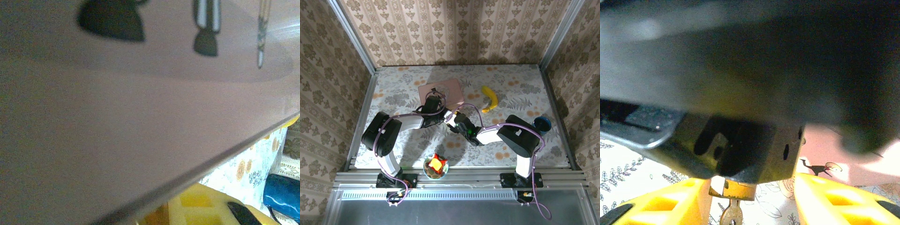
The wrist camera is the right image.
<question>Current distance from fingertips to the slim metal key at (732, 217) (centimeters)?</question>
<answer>About 2 centimeters.</answer>
